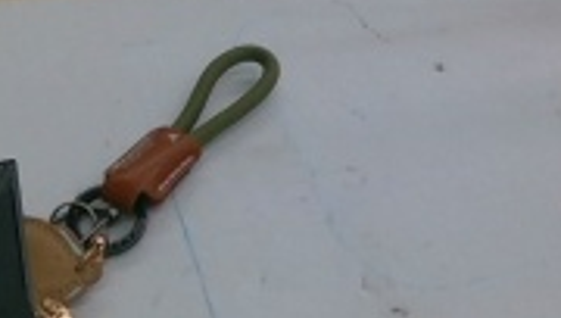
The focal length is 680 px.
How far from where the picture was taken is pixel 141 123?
0.913 feet

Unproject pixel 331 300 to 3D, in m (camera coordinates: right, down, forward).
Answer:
(0.017, 0.048, 0.228)

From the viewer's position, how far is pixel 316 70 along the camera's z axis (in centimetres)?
31.6

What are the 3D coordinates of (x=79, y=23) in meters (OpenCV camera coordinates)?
(-0.095, -0.065, 0.321)

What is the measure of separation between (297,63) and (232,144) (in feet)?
0.209

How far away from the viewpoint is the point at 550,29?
14.32 inches

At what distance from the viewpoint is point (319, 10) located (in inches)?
13.82

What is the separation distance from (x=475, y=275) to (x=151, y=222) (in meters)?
0.117

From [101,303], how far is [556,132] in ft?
0.687

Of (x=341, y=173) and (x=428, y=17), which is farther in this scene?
(x=428, y=17)

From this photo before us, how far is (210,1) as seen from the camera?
1.134 feet

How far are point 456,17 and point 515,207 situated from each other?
0.442ft

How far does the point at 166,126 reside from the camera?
27.9cm

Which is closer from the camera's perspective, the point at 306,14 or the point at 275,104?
the point at 275,104

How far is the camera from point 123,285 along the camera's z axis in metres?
0.223

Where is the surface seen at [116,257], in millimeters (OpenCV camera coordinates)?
(-56, 33, 231)

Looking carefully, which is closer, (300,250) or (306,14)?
(300,250)

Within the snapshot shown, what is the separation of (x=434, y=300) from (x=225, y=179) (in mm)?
89

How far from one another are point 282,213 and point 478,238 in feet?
0.244

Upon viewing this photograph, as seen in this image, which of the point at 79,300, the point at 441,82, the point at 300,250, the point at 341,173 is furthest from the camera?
the point at 441,82

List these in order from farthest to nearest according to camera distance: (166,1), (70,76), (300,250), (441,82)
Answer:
(166,1), (441,82), (70,76), (300,250)

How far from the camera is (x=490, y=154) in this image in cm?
28.9

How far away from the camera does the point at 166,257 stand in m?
0.233
